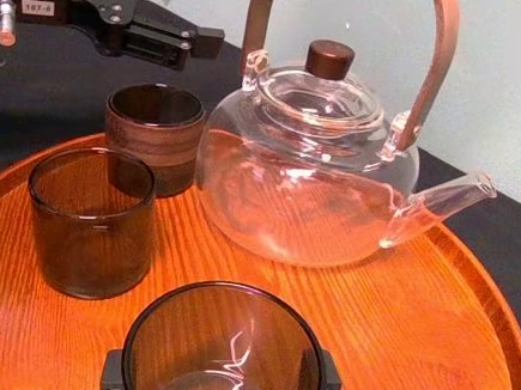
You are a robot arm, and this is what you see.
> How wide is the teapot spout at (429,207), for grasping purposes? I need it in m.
0.021 m.
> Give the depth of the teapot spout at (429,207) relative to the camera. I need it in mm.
266 mm.
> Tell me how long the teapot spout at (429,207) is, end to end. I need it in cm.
6.0 cm.
